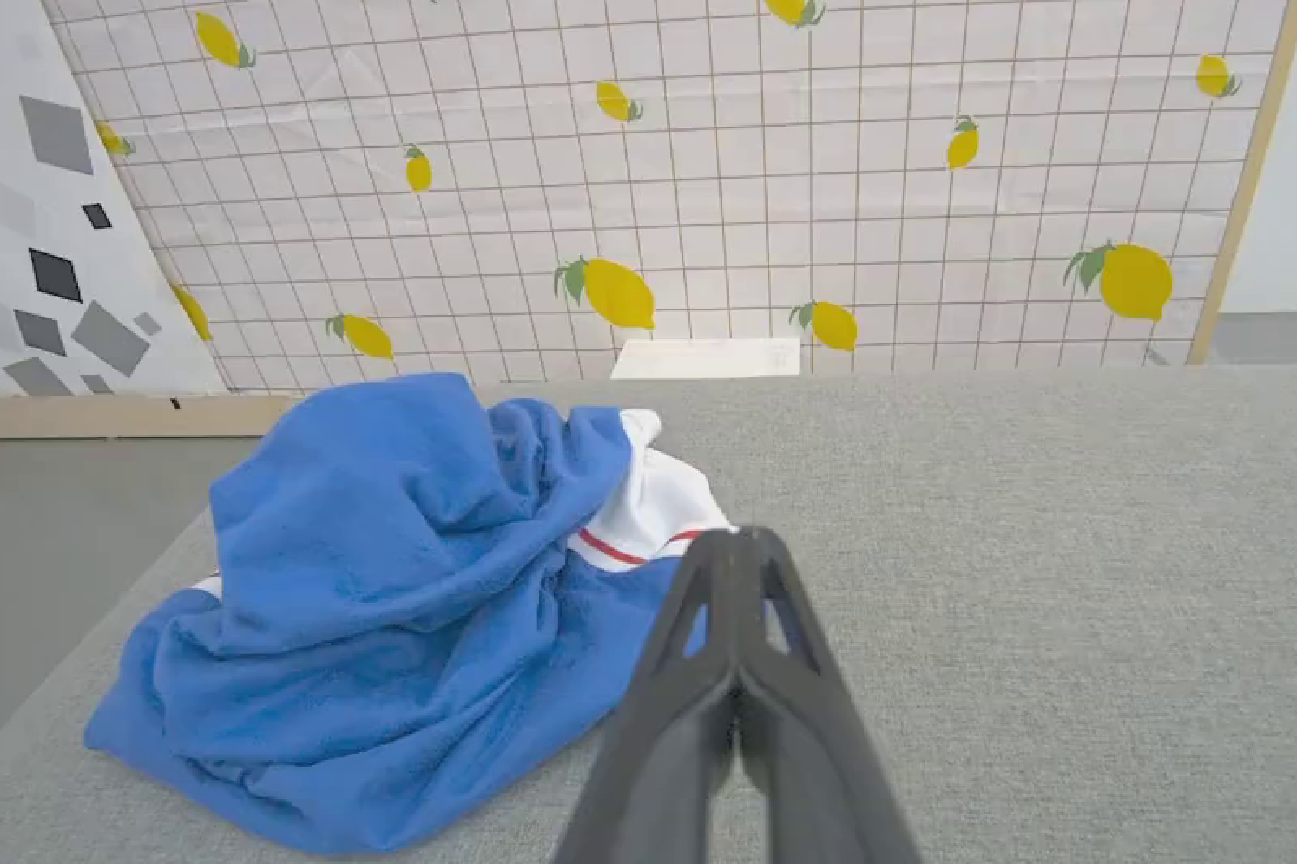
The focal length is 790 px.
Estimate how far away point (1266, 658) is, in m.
0.257
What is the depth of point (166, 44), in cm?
83.1
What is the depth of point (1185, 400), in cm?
40.0
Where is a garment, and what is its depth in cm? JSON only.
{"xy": [401, 650], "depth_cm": 25.8}
